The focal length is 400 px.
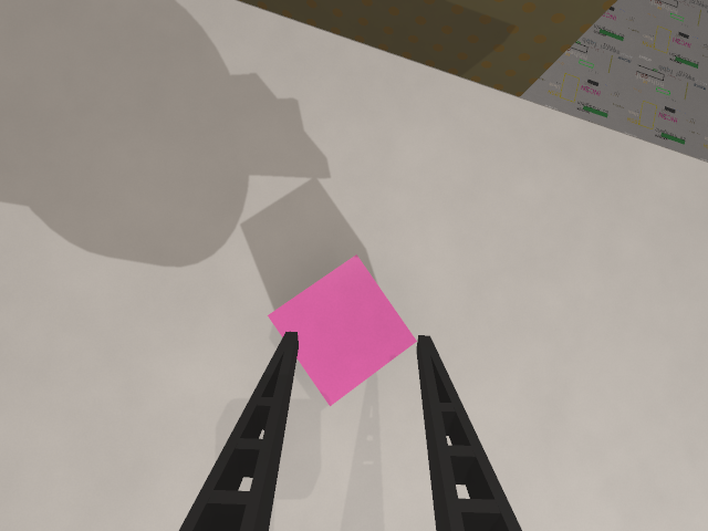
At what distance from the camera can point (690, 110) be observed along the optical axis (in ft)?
4.00

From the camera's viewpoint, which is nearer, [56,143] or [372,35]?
[56,143]

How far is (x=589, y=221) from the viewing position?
0.802ft

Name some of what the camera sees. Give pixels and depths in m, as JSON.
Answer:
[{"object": "cube", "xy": [343, 329], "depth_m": 0.174}]

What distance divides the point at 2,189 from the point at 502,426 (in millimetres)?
293

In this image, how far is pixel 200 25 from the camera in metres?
0.23

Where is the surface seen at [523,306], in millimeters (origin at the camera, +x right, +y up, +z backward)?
(98, -24, -234)

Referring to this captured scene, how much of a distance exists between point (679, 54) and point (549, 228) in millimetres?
1465

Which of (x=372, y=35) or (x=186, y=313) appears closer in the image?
(x=186, y=313)

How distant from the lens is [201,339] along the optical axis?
21.1 cm

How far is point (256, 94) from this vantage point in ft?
0.75

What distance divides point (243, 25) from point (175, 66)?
0.05 metres

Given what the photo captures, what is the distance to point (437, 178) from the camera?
0.774 feet

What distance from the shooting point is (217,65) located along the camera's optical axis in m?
0.23

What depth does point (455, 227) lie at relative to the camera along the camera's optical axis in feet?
0.77

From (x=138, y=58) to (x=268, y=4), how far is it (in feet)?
2.05

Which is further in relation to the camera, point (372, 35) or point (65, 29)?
point (372, 35)

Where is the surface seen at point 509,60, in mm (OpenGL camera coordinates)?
(270, 356, -702)
